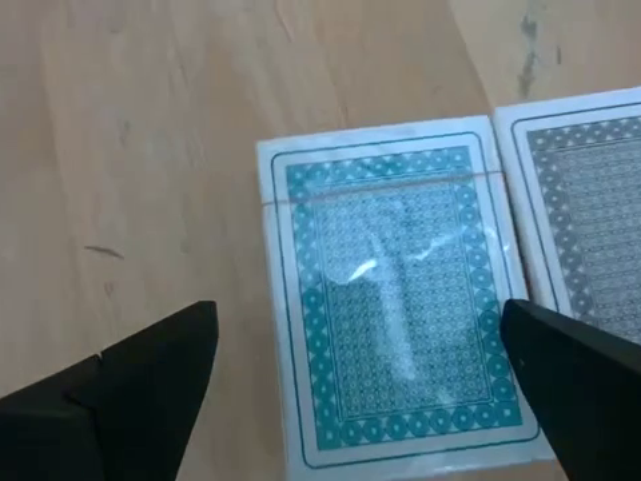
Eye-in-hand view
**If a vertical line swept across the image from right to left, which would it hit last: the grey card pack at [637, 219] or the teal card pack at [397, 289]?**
the teal card pack

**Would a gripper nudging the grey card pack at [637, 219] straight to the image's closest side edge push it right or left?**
right

